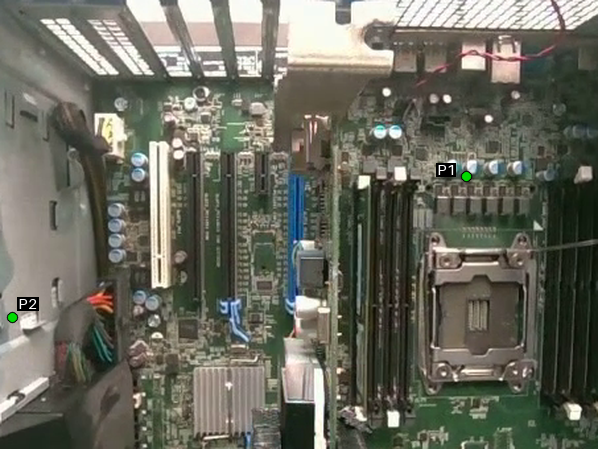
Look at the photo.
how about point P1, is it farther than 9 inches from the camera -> yes
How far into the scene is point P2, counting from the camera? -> 8.2 inches
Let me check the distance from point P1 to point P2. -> 10.3 inches
